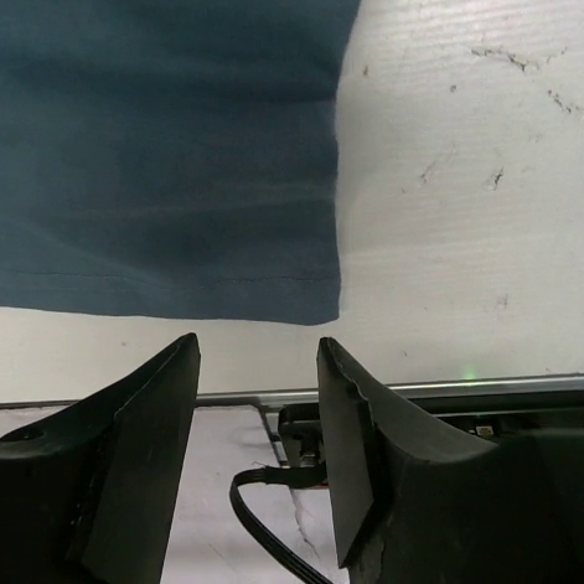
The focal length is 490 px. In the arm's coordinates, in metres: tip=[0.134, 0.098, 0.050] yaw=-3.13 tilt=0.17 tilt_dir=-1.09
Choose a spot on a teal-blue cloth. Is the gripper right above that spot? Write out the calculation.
Teal-blue cloth: pixel (99, 150)
Spot straight below the gripper: (269, 264)
Offset right in the picture ≈ -0.051 m
Offset up in the picture ≈ 0.045 m
Picture right, in the arm's axes = (cos(yaw), sin(yaw)) = (cos(-3.13), sin(-3.13)) = (-1.000, -0.012)
Picture up, in the arm's axes = (-sin(yaw), cos(yaw)) = (0.012, -1.000)
Move = offset right × picture right + offset up × picture up = -0.051 × (-1.000, -0.012) + 0.045 × (0.012, -1.000) = (0.052, -0.044) m
New position = tip + move = (0.134, 0.098) + (0.052, -0.044) = (0.186, 0.054) m
Distance to move = √(0.052² + (-0.044)²) = 0.068 m
Lined up (within 0.02 m)? 0.068 ≥ 0.02, so no
